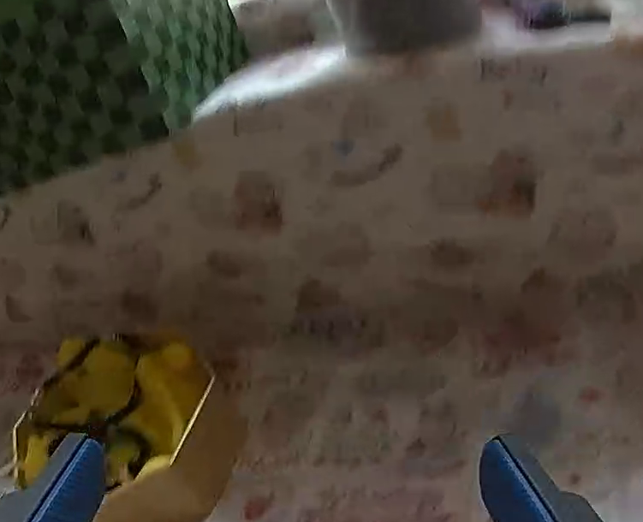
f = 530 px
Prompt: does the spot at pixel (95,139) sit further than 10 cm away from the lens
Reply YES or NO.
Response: YES

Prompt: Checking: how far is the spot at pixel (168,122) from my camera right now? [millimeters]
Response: 242 mm

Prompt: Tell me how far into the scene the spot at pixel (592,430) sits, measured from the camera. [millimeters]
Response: 194 mm

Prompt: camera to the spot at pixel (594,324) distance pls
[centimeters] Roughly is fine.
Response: 25 cm

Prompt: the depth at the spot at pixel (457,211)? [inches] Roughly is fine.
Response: 10 in

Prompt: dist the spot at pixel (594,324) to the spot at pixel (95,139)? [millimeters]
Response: 275 mm

